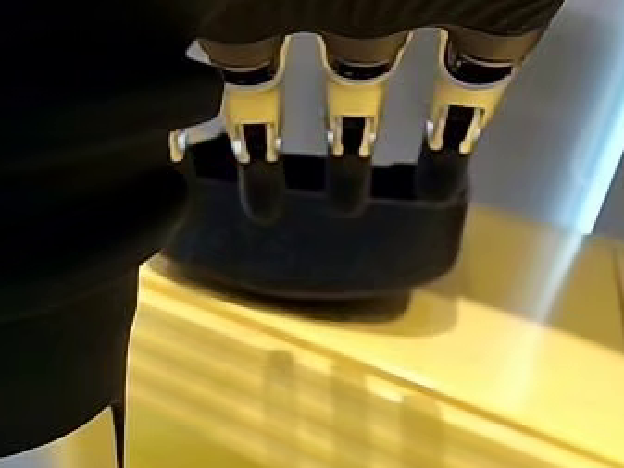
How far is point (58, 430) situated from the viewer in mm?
71

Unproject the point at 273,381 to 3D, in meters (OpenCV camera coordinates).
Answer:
(-0.016, 0.060, 0.231)

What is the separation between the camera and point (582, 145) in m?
0.86

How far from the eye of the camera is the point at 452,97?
0.488ft

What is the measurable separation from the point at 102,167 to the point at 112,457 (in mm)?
41

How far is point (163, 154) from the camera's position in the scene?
0.228 feet

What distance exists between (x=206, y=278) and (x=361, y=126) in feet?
0.41

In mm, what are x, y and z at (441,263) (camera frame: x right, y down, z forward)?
(59, 14, 265)

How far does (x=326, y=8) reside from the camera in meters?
0.10

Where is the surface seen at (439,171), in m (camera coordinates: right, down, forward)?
(0.038, -0.018, 0.179)

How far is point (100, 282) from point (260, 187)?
0.15 metres

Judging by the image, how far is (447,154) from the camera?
0.17m

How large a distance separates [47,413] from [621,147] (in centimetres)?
91.0

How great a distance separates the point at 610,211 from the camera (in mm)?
851

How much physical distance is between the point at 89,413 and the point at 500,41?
0.335ft

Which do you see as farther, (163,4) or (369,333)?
(369,333)

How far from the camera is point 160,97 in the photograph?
0.207 ft

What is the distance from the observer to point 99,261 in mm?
63

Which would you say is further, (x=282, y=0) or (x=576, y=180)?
(x=576, y=180)

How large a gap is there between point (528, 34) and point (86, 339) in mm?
91

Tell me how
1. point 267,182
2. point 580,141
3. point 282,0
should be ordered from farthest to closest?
point 580,141
point 267,182
point 282,0

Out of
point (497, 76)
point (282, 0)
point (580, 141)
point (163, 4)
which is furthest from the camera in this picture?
point (580, 141)

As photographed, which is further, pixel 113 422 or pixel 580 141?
pixel 580 141
